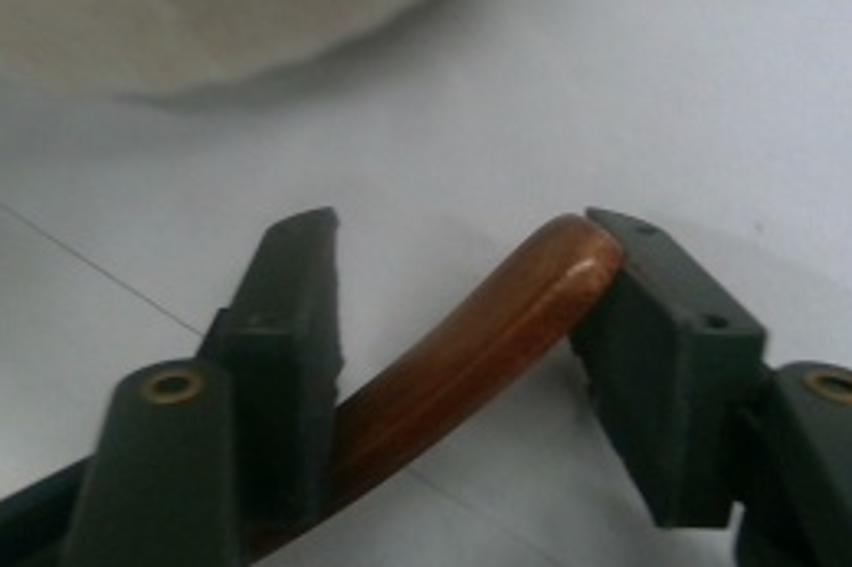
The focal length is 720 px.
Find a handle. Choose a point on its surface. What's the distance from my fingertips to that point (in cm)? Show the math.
Where the fingertips would meet: pixel (451, 270), depth: about 11.2 cm
Handle: pixel (473, 355), depth: about 8.2 cm
Ahead = object depth - fingertip depth = 8.2 - 11.2 = -3.0 cm
Right of the fingertips: about 0.0 cm
Down from the fingertips: about 0.8 cm
Distance = sqrt(ahead^2 + right^2 + down^2) = sqrt((-3.0)^2 + 0.0^2 + 0.8^2) = 3.1 cm
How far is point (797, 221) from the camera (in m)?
0.113
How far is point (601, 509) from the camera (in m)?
0.103
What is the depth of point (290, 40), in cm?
11.5
